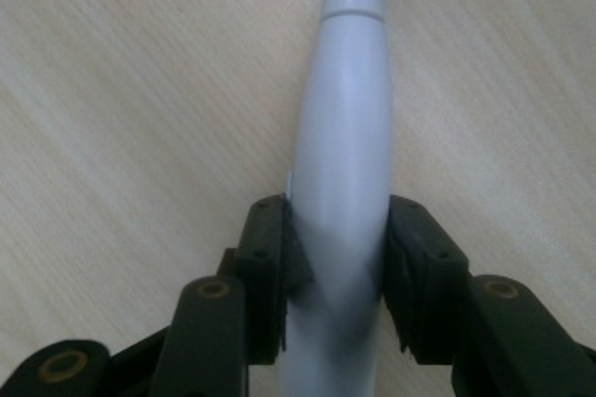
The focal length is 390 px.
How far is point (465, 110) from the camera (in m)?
0.111
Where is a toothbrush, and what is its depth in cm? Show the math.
Location: (337, 183)
Endpoints: (289, 198), (387, 201)
Apparent size = √((387 - 289)² + (201 - 198)²) = 98 px
True size ≈ 2.3 cm
Distance = focal length · true size / apparent size = 390 · 2.3 / 98 = 9.2 cm
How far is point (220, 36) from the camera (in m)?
0.112
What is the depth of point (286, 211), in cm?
9.3
